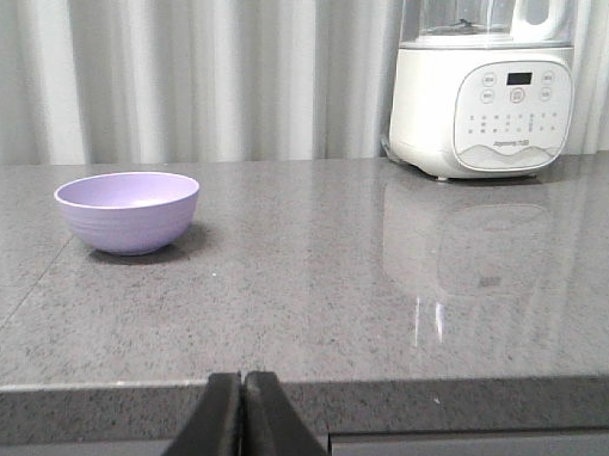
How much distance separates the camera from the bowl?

approximately 49.7 cm

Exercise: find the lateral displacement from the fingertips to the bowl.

left: 9.7 cm

